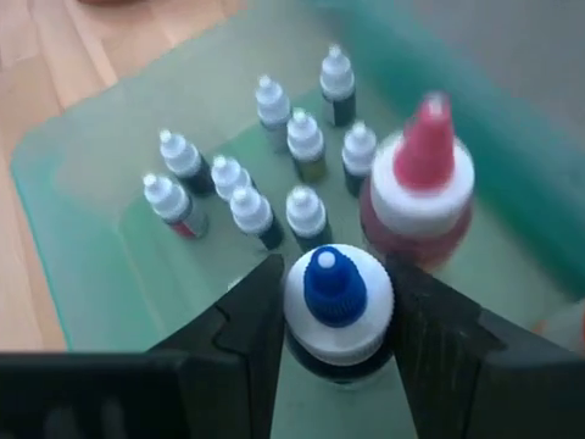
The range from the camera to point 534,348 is 61 millimeters.
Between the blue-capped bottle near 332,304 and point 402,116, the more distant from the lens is point 402,116.
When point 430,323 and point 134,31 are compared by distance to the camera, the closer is point 430,323.
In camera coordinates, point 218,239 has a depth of 219 millimeters.
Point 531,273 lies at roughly 178 millimeters from the camera.
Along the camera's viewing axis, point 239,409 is 62 millimeters out.
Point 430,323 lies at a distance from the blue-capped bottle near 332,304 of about 20 millimeters.
